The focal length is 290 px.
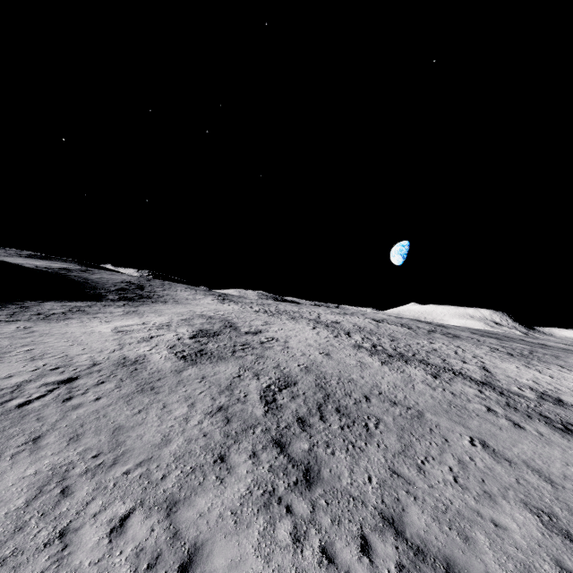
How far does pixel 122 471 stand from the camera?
27.0 ft

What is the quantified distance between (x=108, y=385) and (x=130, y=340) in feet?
28.0

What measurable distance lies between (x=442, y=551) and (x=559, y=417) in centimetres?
1422

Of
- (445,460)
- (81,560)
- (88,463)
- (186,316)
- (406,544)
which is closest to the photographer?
(81,560)

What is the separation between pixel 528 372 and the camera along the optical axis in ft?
83.6

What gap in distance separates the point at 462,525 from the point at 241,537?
601 cm

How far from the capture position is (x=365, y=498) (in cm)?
841

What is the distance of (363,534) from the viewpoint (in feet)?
23.7

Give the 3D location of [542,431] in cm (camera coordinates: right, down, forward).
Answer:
(1242, 703, 1392)

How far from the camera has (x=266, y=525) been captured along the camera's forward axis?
712cm

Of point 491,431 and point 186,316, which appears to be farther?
point 186,316

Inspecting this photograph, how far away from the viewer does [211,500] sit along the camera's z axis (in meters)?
7.66

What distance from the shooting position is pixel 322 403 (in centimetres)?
1423

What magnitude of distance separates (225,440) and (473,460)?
9.37m

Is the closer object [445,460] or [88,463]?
[88,463]

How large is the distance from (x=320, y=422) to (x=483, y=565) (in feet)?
21.3

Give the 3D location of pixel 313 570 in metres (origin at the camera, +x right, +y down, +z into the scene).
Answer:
(0.59, 6.15, 6.20)

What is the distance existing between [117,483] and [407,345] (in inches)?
1212

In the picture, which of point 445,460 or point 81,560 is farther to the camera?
point 445,460

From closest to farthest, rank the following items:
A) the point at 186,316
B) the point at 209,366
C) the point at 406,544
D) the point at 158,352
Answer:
the point at 406,544 → the point at 209,366 → the point at 158,352 → the point at 186,316

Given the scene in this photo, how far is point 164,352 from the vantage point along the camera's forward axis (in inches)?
748

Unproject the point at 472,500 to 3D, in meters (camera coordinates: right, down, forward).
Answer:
(5.70, 6.58, 8.80)

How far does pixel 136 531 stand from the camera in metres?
6.56
